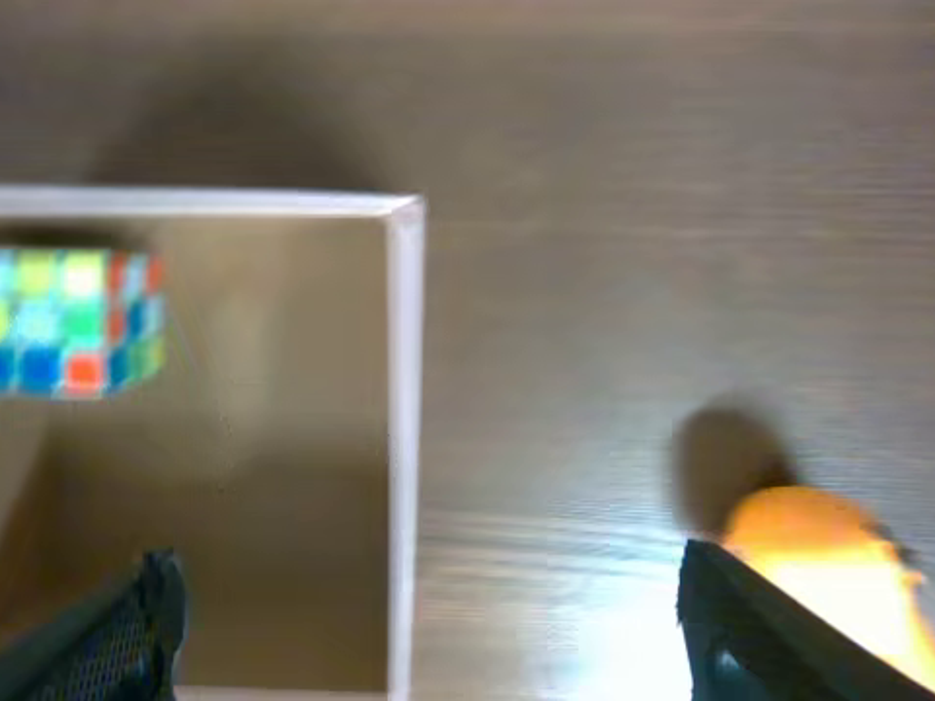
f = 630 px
Prompt: how far sideways is the container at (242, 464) from the tool tip
(in mm)
Response: left 91 mm

Prompt: Left/right offset of the multicoloured cube at (65, 302) with respect to the end effector in mm?
Response: left 145 mm

Prompt: Along the direction of approach, how far does the container lie ahead of the tips in mm?
Response: about 198 mm

Prompt: Quick check: fingertips to the multicoloured cube at (65, 302), along the approach axis, how far in mm?
Response: about 169 mm

